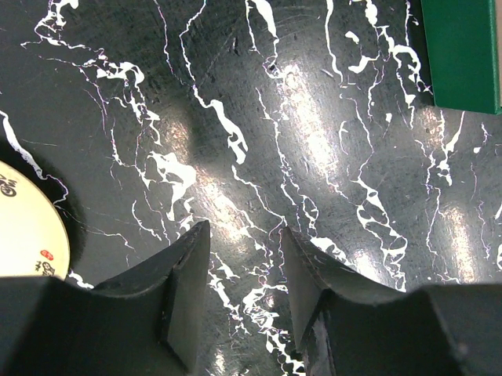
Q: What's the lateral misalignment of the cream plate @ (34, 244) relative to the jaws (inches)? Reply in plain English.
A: In the left-right direction, the cream plate @ (34, 244) is displaced from the claw by 6.8 in left.
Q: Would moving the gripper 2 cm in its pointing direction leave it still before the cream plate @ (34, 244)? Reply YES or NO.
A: YES
